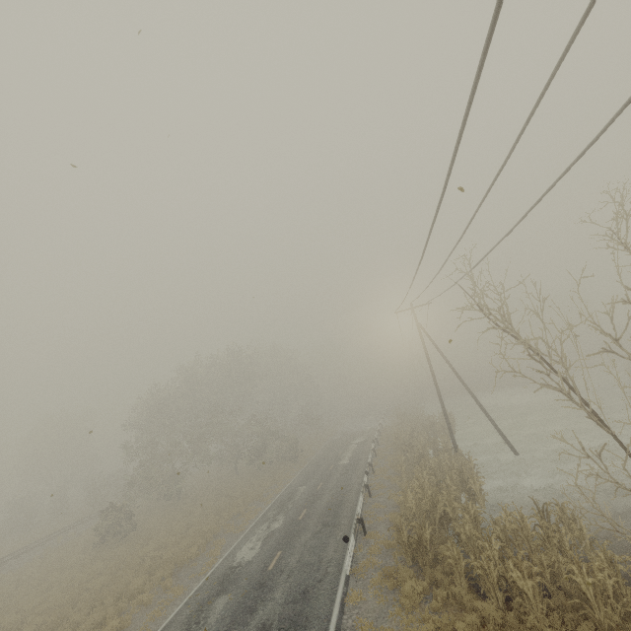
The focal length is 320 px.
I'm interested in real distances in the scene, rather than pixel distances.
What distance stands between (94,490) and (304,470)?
26786 millimetres

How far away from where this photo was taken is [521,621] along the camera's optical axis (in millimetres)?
8594

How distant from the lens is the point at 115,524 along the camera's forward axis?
2419 cm

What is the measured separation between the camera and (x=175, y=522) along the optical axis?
25.2m

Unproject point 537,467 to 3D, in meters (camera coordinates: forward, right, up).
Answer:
(19.48, 13.73, -9.41)

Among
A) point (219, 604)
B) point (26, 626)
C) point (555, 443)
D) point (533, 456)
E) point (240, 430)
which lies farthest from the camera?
point (240, 430)

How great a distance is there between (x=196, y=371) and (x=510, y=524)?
33.6 m

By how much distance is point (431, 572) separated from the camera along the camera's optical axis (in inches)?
465

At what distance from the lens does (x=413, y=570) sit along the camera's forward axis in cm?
1226

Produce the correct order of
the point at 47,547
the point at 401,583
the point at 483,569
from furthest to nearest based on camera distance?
the point at 47,547
the point at 401,583
the point at 483,569

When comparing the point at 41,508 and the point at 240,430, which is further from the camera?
the point at 41,508

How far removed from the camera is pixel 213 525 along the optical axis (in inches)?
834

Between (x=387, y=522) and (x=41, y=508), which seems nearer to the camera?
(x=387, y=522)

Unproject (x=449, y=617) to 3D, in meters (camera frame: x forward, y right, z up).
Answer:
(9.71, 4.11, -9.30)

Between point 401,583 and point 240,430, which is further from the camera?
point 240,430

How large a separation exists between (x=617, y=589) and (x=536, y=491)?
364 inches

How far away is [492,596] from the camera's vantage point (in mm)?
10086
